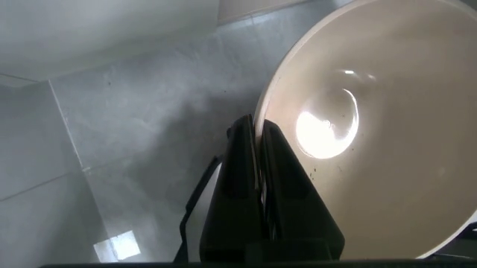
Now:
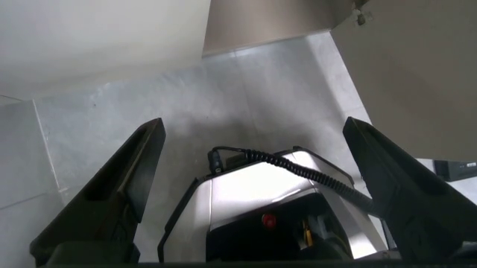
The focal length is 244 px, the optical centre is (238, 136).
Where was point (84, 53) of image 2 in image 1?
[90, 27]
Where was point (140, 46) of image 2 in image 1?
[149, 15]
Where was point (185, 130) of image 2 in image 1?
[203, 105]
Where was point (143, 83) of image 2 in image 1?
[157, 58]
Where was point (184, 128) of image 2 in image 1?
[201, 103]
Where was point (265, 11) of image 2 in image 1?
out of view
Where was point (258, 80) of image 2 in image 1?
[278, 48]
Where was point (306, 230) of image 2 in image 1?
hidden
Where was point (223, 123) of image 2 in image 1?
[242, 97]
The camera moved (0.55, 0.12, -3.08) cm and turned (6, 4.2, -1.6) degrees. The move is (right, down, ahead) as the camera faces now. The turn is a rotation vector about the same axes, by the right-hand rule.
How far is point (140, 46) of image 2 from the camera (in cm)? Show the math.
In image 1: (149, 15)
Lens distortion: small
Corrected for the turn = (149, 15) rotated by (-6, -4.2, 1.6) degrees = (136, 40)
Shift in y = 40 - 46 = -6 px, too small to triangulate
Estimated depth: about 40.7 cm
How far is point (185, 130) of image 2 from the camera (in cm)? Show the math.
In image 1: (203, 105)
Lens distortion: small
Corrected for the turn = (203, 105) rotated by (-6, -4.2, 1.6) degrees = (185, 129)
Shift in y = 129 - 130 = -1 px, too small to triangulate
Estimated depth: about 68.1 cm
